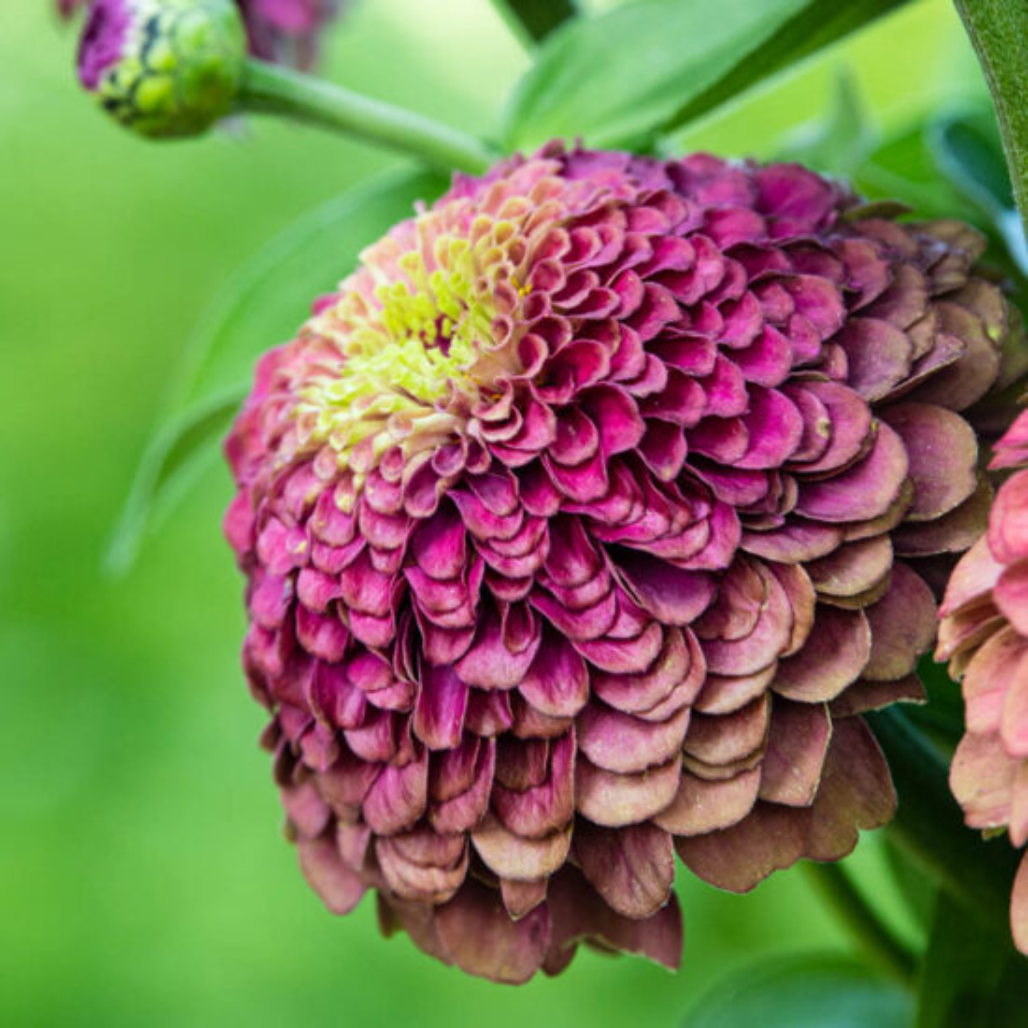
Could you tell me how far apart the green leaf near <247, 337> and the yellow-green center florets near <415, 335> really are in m? Roughly is fine. Reply in plain English. Close to 0.04 meters.
how long the yellow-green center florets near <415, 335> is in m? Roughly is fine. Reply in plain English. It comes to about 0.02 meters.
I'd like the distance from the camera to the flower stalk near <359, 116>. Measure in m. Roughly is fine. Reply in plain English. Depth: 0.19 meters.
